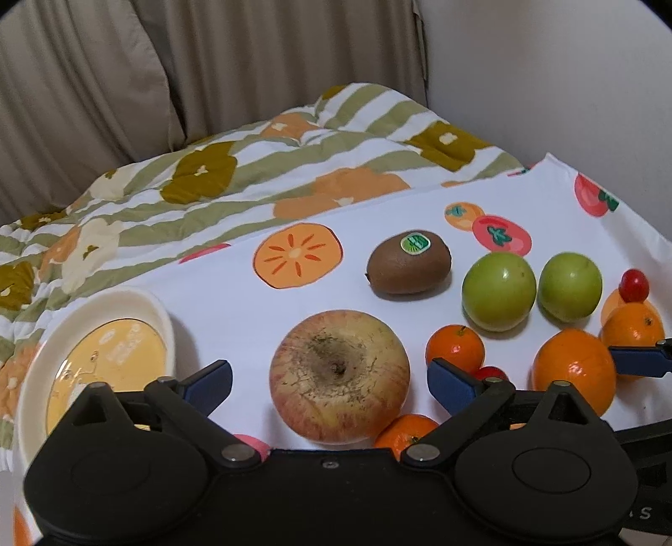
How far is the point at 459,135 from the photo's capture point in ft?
2.356

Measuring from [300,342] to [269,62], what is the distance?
4.111 feet

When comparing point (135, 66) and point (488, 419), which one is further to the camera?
point (135, 66)

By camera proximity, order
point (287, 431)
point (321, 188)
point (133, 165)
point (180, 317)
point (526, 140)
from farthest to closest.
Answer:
point (133, 165) > point (526, 140) > point (321, 188) > point (180, 317) > point (287, 431)

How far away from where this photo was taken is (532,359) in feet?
0.603

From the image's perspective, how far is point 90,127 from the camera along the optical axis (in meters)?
0.835

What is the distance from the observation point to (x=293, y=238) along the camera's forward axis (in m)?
0.302

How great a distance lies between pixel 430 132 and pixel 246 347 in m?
0.816

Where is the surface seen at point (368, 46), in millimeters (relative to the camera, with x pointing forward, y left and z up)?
(1012, -158, 1028)

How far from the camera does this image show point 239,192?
2.428 ft

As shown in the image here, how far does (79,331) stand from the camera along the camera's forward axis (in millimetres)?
241

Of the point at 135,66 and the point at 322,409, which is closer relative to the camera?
the point at 322,409

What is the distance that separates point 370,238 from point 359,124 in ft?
2.571

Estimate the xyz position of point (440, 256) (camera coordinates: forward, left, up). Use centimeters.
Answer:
(21.7, -8.0, 2.5)

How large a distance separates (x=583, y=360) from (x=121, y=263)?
2.720ft

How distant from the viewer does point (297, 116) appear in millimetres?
1006

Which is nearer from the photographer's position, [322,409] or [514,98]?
[322,409]

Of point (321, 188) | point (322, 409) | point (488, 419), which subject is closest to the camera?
point (488, 419)

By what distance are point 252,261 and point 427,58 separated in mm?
1308

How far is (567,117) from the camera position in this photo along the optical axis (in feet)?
1.849

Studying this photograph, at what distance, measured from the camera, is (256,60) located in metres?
0.952

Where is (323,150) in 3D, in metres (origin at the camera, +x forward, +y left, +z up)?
(0.735, 0.017, 0.356)
